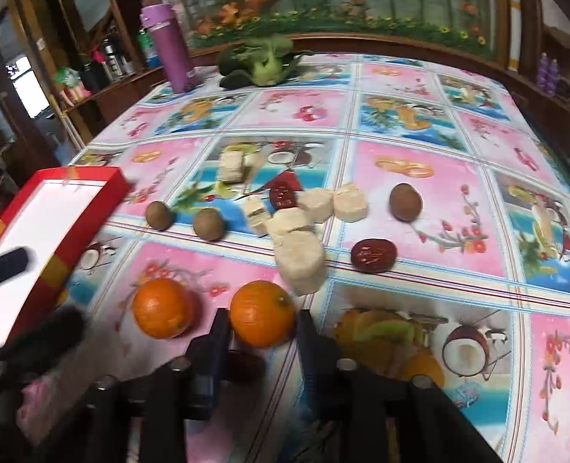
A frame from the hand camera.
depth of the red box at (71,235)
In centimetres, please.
The camera sees the red box at (71,235) at a depth of 17 cm.
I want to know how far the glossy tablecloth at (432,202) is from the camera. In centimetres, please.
The glossy tablecloth at (432,202) lies at roughly 17 cm from the camera.
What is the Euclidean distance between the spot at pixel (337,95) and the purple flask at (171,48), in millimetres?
The spot at pixel (337,95) and the purple flask at (171,48) are 348 mm apart.
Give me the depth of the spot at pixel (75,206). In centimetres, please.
Looking through the camera, the spot at pixel (75,206) is about 23 cm away.
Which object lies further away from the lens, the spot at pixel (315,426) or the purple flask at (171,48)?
Between the spot at pixel (315,426) and the purple flask at (171,48), the greater distance from the camera belongs to the purple flask at (171,48).
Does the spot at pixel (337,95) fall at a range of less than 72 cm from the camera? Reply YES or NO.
YES
